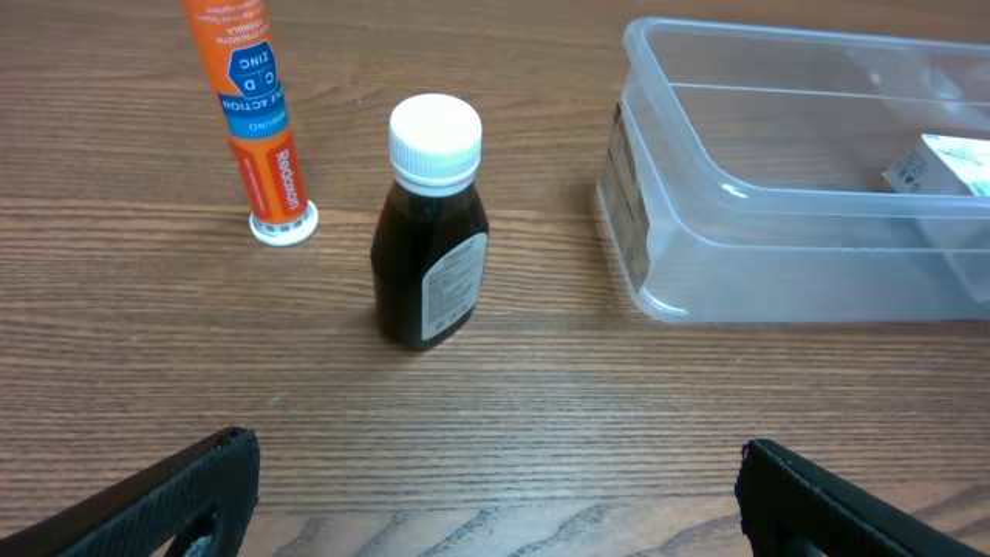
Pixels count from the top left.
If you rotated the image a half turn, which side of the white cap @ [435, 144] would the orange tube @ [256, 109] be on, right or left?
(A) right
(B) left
A
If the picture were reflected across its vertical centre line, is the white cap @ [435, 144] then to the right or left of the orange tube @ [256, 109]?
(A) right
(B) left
B
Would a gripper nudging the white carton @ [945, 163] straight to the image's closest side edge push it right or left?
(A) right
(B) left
A
